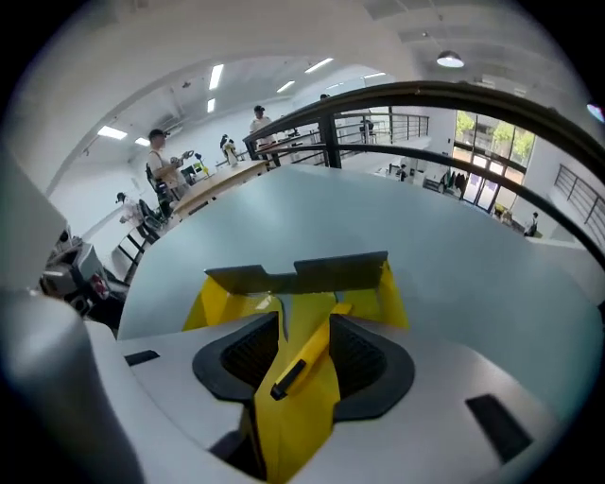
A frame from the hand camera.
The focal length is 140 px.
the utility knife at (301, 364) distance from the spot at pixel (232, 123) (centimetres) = 625.6
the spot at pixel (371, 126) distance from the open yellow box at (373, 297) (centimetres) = 489.5
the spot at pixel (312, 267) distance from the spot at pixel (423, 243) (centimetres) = 17.7
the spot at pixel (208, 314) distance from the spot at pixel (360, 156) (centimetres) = 415.3
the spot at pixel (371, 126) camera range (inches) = 124.1
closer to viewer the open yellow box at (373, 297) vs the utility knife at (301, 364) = utility knife
